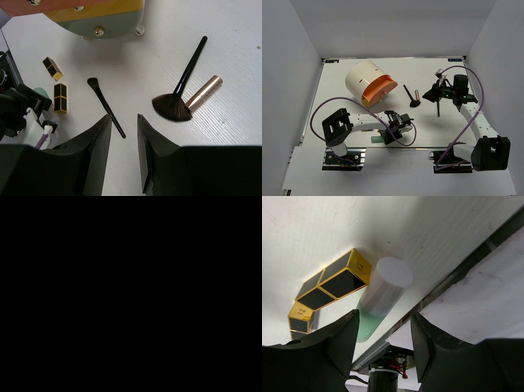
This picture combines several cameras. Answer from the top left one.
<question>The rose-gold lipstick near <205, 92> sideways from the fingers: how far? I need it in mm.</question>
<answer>141mm right</answer>
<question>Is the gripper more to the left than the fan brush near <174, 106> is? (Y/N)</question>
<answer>Y</answer>
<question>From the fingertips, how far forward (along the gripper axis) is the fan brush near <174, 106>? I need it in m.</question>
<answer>0.11m</answer>
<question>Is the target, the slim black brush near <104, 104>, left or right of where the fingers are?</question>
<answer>left</answer>
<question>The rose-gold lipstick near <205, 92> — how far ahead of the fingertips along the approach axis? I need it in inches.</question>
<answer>4in</answer>
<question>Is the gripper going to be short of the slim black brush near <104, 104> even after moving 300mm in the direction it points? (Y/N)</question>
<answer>N</answer>
